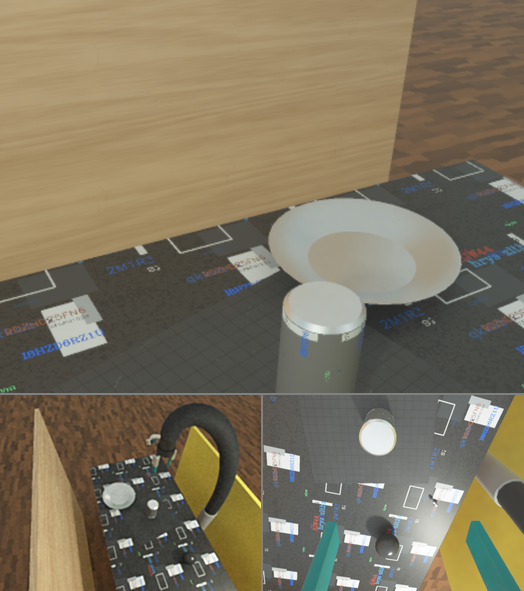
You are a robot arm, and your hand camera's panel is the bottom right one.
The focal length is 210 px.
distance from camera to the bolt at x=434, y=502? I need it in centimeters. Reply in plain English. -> Approximately 57.6 cm.
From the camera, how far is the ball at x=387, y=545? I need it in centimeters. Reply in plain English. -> Approximately 58.4 cm.
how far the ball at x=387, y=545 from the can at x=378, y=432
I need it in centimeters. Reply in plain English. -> Straight line: 33.6 cm.
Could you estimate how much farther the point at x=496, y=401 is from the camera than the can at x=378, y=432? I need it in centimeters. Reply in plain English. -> About 9.6 cm.
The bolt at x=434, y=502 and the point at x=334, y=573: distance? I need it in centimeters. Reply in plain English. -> approx 43.5 cm
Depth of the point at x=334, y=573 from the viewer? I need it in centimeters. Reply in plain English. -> 73.0 cm or so.
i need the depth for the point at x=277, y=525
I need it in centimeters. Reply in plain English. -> 61.6 cm or so.
